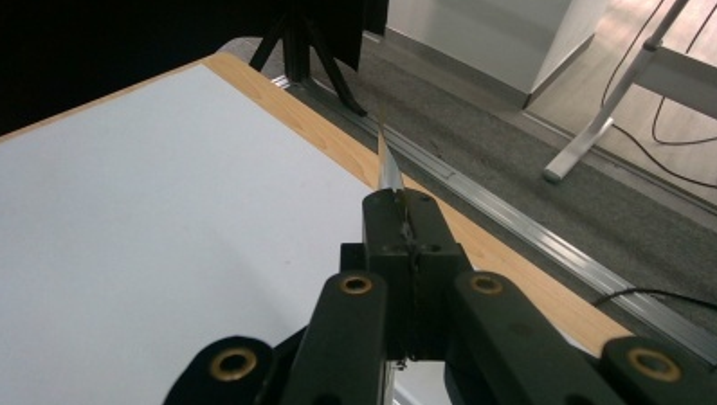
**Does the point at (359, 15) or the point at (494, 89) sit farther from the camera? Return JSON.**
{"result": "point at (494, 89)"}

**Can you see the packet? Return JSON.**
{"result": false}

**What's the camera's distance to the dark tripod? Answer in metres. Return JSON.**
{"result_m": 1.48}

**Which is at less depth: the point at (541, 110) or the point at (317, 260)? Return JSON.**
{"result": "point at (317, 260)"}

